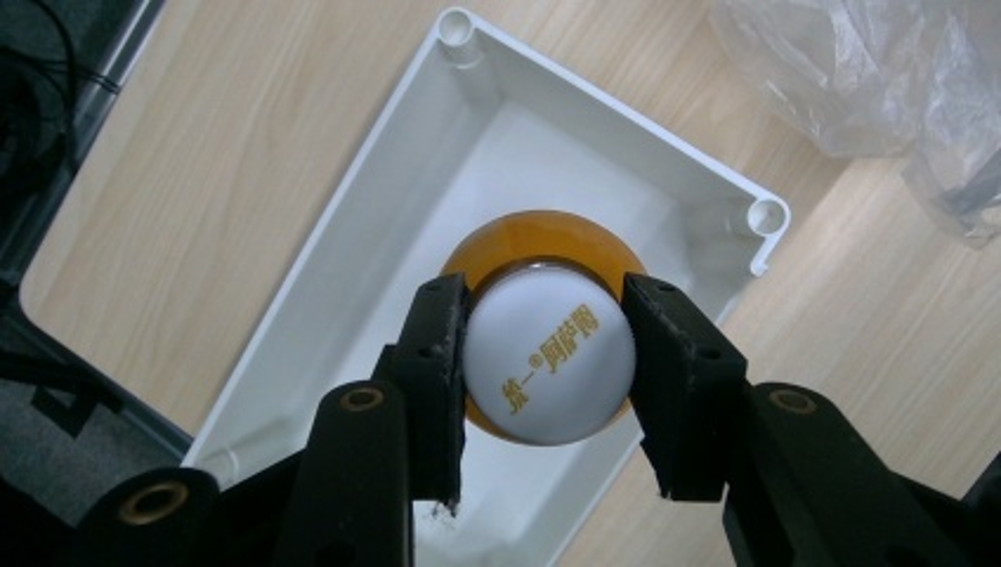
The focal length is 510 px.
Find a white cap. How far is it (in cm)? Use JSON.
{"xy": [551, 348], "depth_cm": 9.0}
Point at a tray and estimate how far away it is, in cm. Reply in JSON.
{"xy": [499, 138], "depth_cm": 32.6}
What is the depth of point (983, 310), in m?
0.300
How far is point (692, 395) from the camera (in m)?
0.074
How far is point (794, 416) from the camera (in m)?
0.066
